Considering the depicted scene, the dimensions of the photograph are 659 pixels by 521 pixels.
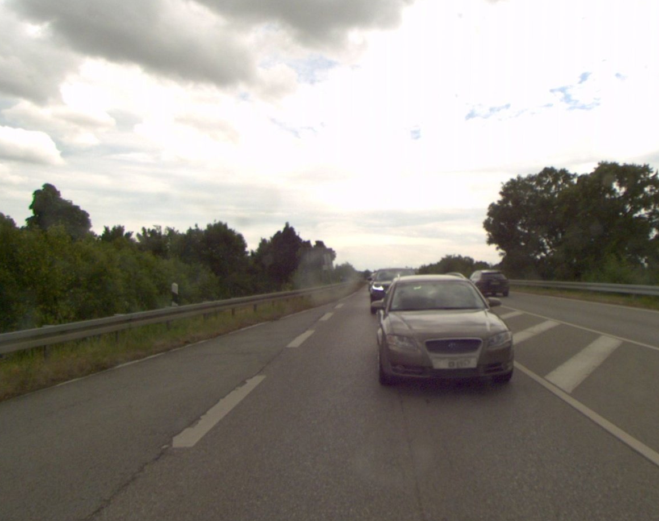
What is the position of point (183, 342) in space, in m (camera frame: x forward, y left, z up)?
(12.21, 3.28, -1.90)

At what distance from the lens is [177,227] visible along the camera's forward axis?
2998 inches

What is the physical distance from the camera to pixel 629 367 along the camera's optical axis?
306 inches

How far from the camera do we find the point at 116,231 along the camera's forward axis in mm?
79932

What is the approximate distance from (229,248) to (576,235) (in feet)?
129

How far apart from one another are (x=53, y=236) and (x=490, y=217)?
3343 cm

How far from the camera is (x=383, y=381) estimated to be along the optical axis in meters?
6.60

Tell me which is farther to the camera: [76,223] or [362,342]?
[76,223]

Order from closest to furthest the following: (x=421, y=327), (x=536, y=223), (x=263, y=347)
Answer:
1. (x=421, y=327)
2. (x=263, y=347)
3. (x=536, y=223)

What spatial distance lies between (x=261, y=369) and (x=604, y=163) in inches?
1339

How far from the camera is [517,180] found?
4383cm

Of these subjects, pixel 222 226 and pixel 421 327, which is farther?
pixel 222 226

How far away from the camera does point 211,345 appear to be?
40.4 feet

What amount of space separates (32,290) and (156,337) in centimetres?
1141

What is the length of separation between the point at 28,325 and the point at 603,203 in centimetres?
3137

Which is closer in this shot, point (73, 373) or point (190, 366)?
point (73, 373)

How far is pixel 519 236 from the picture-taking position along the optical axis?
41.9 meters

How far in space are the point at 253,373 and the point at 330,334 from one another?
16.6 feet

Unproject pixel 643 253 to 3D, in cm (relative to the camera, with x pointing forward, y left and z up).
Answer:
(3011, -1946, 43)

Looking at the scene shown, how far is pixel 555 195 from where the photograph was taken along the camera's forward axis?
40.3 metres

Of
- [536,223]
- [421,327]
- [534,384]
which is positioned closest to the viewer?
[421,327]

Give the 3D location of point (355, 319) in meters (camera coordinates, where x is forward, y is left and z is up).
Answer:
(17.44, -0.98, -2.00)

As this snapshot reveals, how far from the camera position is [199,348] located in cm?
1204
